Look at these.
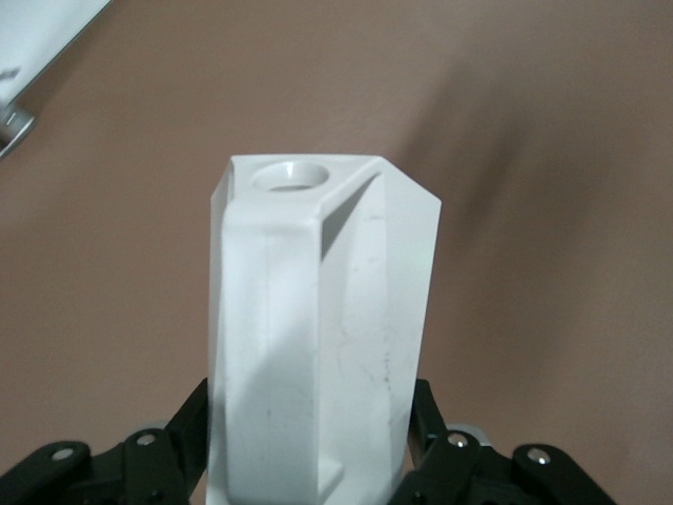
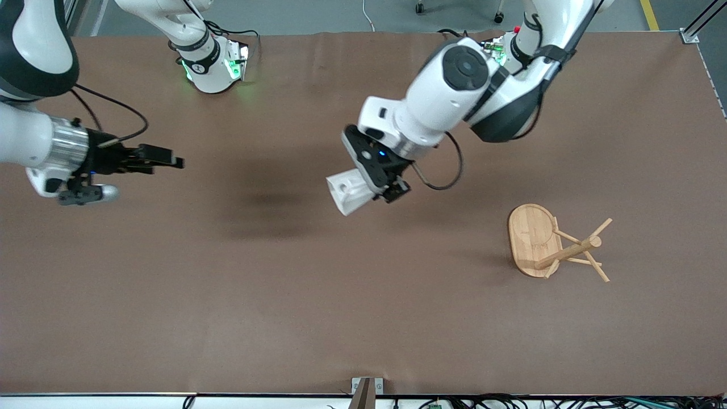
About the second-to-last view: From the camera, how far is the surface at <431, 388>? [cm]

48.1 cm from the camera.

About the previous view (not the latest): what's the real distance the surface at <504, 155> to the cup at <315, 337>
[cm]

I get 53.4 cm.

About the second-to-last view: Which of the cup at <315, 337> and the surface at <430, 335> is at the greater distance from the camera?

The surface at <430, 335> is more distant.

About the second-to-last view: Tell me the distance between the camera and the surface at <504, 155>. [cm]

55.5 cm, roughly.

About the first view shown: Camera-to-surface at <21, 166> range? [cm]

That's 46.0 cm.

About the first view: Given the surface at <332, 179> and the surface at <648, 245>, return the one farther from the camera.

The surface at <648, 245>.

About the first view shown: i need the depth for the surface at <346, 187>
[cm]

Its depth is about 11.2 cm.

